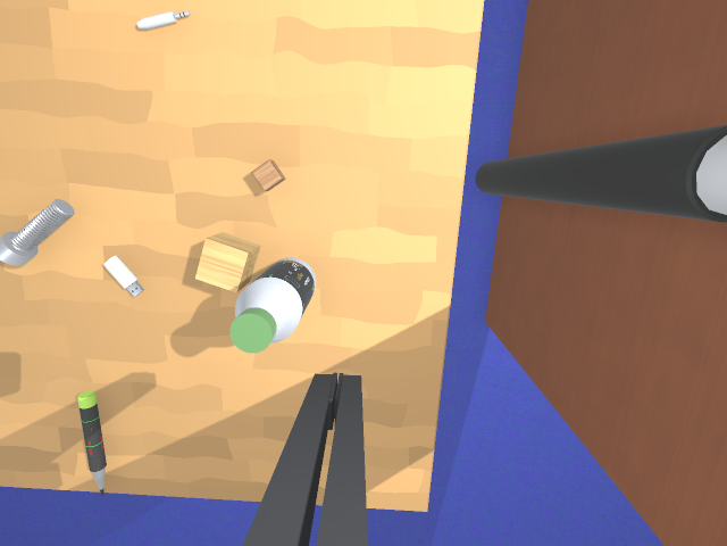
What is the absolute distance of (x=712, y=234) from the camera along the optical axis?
41.6 cm

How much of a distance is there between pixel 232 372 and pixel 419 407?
217mm

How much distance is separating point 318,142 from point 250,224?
108 millimetres

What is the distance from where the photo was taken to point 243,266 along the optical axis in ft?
1.185

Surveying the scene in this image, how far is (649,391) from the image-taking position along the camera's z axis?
1.625 feet

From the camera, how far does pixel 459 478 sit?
4.318ft

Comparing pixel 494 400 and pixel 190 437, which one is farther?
pixel 494 400

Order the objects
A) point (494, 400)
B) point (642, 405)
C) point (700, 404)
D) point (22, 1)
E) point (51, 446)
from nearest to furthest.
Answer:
1. point (22, 1)
2. point (700, 404)
3. point (51, 446)
4. point (642, 405)
5. point (494, 400)

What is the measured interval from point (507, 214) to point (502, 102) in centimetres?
29.9

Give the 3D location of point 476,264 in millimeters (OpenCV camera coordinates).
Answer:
(336, -25, 1139)

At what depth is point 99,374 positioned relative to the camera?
43.7cm

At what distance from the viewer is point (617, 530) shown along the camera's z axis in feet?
4.443

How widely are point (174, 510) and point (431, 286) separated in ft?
4.853

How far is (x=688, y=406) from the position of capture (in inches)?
17.10

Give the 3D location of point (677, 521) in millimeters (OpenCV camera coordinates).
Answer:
(361, 286, 441)

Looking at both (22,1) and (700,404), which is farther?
(700,404)

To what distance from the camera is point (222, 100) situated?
0.366 m
